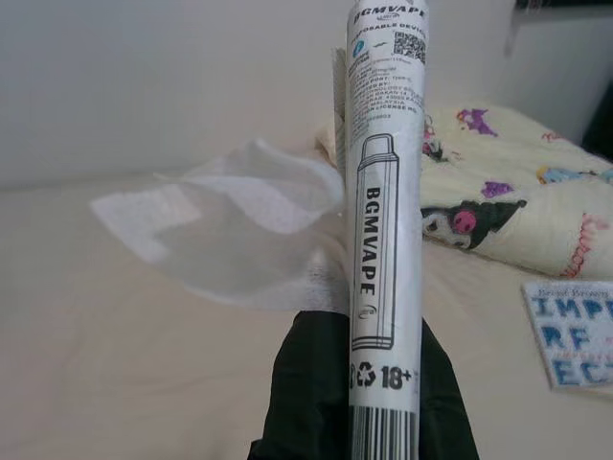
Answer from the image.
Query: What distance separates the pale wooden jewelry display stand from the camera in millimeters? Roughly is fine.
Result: I can't find the pale wooden jewelry display stand in this picture.
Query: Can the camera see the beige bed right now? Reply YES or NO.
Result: YES
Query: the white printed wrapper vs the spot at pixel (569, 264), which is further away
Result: the spot at pixel (569, 264)
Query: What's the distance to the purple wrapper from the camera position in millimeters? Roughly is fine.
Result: The camera can't see the purple wrapper from here.
